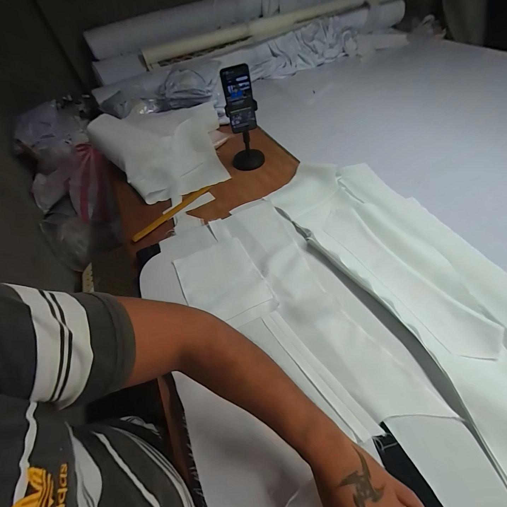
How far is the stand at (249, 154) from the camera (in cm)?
83.3
